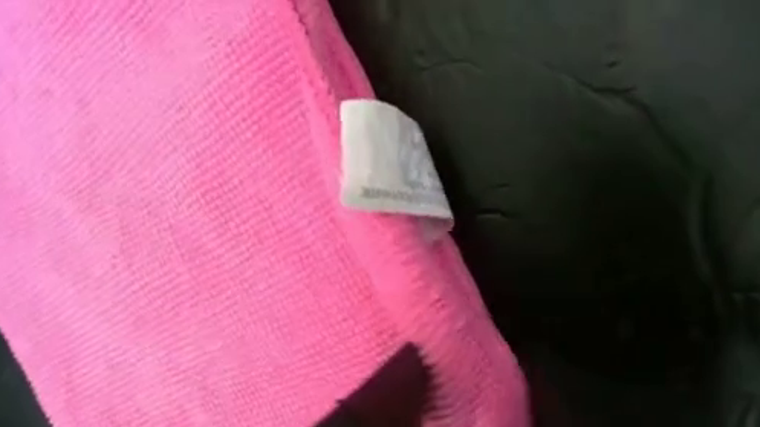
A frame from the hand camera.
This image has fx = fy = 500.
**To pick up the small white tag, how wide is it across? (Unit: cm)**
1.7

